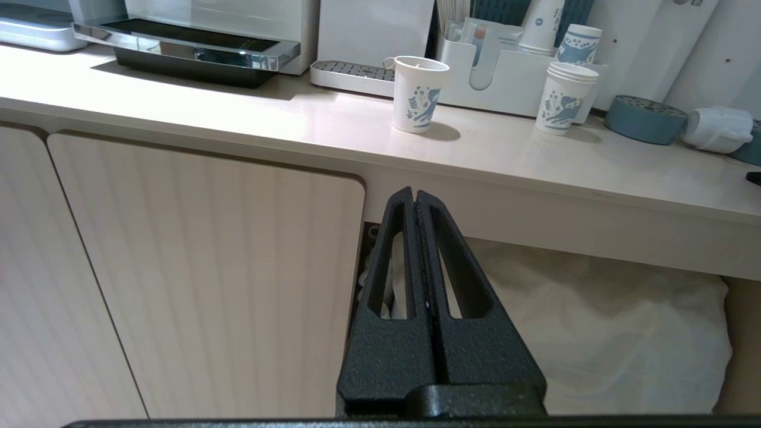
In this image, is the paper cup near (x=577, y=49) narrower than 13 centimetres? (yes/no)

Yes

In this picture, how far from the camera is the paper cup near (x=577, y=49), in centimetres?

63.4 centimetres

